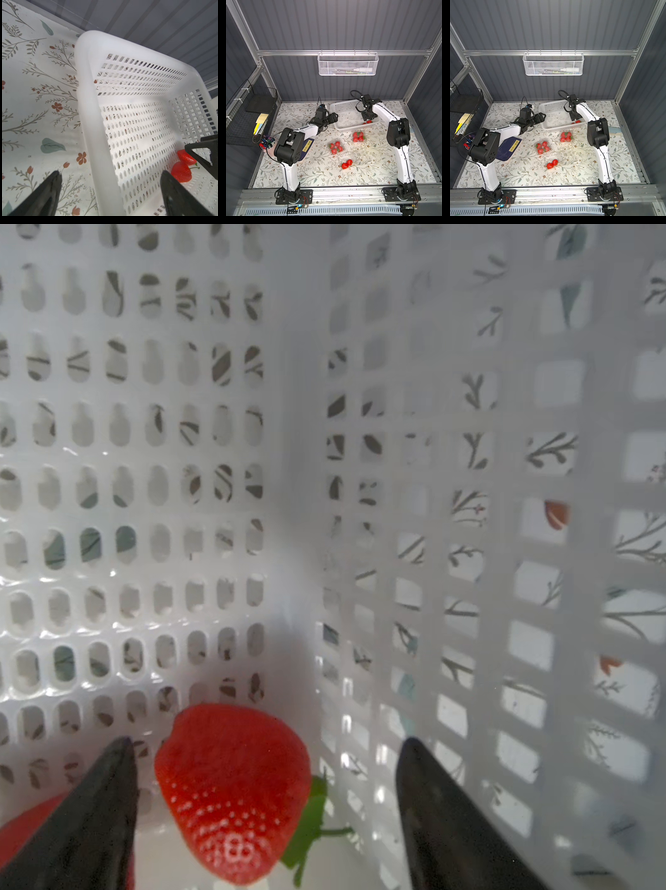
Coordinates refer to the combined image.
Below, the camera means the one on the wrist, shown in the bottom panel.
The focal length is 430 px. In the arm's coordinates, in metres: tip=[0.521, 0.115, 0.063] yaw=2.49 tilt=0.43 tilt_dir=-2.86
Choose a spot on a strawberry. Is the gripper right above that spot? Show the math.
Strawberry: pixel (233, 790)
Spot straight below the gripper: (240, 673)
Gap right in the image ≈ -0.006 m
Gap up in the image ≈ -0.018 m
Image right, in the arm's axes = (cos(yaw), sin(yaw)) = (cos(2.49), sin(2.49)) = (-0.795, 0.606)
Image up, in the arm's axes = (-sin(yaw), cos(yaw)) = (-0.606, -0.795)
Move = gap right × image right + gap up × image up = -0.006 × (-0.795, 0.606) + (-0.018) × (-0.606, -0.795) = (0.016, 0.011) m
New position = tip + move = (0.521, 0.115) + (0.016, 0.011) = (0.537, 0.126) m
Distance to move = √(0.016² + 0.011²) = 0.019 m
Lined up (within 0.02 m)? 0.019 < 0.02, so yes
